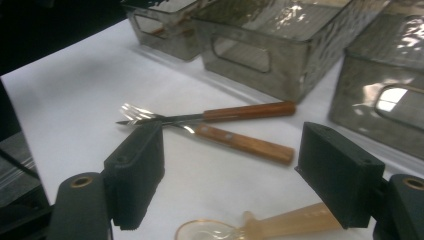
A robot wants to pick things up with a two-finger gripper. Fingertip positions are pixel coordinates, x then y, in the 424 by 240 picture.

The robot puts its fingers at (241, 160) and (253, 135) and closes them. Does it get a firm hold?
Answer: Yes

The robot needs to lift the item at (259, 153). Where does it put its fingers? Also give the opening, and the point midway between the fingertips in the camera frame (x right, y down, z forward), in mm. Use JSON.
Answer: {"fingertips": [[234, 161], [247, 132]], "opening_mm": 36, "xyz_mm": [29, 25, 213]}

